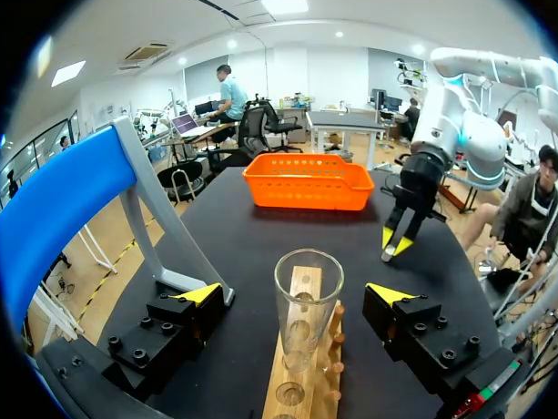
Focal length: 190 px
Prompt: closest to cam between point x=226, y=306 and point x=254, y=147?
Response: point x=226, y=306

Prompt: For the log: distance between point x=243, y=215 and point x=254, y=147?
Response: 52.5 inches

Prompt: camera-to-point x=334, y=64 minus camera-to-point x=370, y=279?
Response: 136.7 inches

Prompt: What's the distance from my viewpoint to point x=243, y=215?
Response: 17.5 inches

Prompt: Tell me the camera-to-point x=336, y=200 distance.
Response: 16.4 inches

